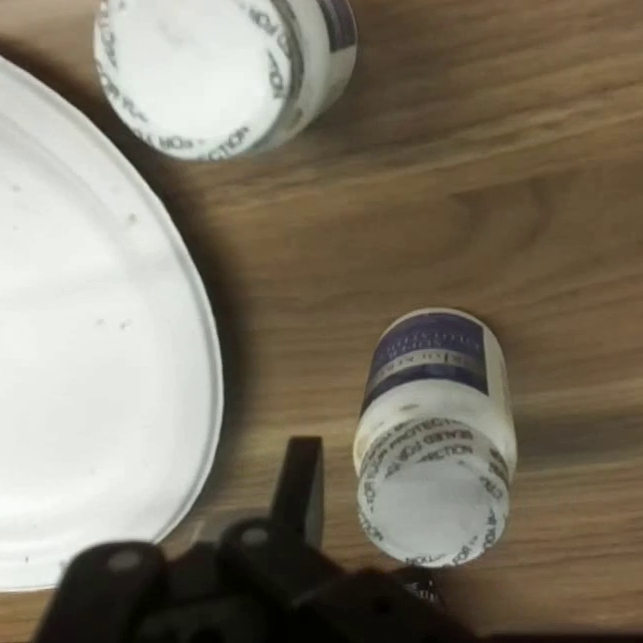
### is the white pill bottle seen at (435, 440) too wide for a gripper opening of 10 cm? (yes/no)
No

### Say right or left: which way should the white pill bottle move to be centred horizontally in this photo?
Left

